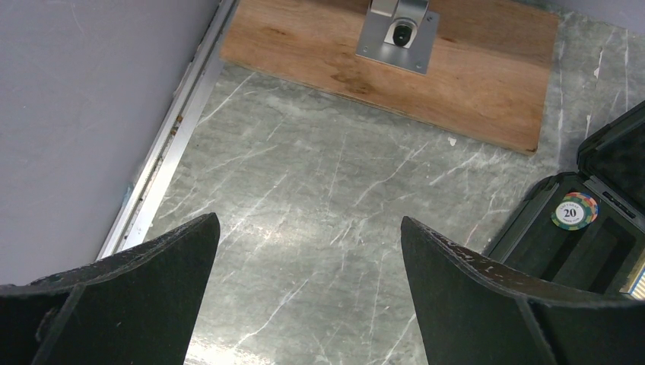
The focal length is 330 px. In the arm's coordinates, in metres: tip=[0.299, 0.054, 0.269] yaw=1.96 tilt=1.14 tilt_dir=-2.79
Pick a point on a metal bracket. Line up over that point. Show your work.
Metal bracket: pixel (399, 26)
Going straight down, the gripper lands at: (298, 252)
Gap right in the picture ≈ 0.115 m
Gap up in the picture ≈ 0.270 m
Picture right, in the arm's axes = (cos(yaw), sin(yaw)) = (cos(1.96), sin(1.96)) = (-0.379, 0.925)
Picture up, in the arm's axes = (-sin(yaw), cos(yaw)) = (-0.925, -0.379)
Move = gap right × picture right + gap up × picture up = 0.115 × (-0.379, 0.925) + 0.270 × (-0.925, -0.379) = (-0.293, 0.004) m
Target = tip + move = (0.299, 0.054) + (-0.293, 0.004) = (0.006, 0.058) m
Distance to move = √((-0.293)² + 0.004²) = 0.293 m
Lined up before the move (within 0.02 m)? 0.293 ≥ 0.02, so no
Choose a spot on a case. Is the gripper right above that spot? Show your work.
Case: pixel (589, 258)
Going straight down, the gripper lands at: (298, 252)
Gap right in the picture ≈ 0.334 m
Gap up in the picture ≈ -0.006 m
Picture right, in the arm's axes = (cos(yaw), sin(yaw)) = (cos(1.96), sin(1.96)) = (-0.379, 0.925)
Picture up, in the arm's axes = (-sin(yaw), cos(yaw)) = (-0.925, -0.379)
Move = gap right × picture right + gap up × picture up = 0.334 × (-0.379, 0.925) + (-0.006) × (-0.925, -0.379) = (-0.121, 0.311) m
Target = tip + move = (0.299, 0.054) + (-0.121, 0.311) = (0.178, 0.365) m
Distance to move = √((-0.121)² + 0.311²) = 0.334 m
Lined up (within 0.02 m)? 0.334 ≥ 0.02, so no
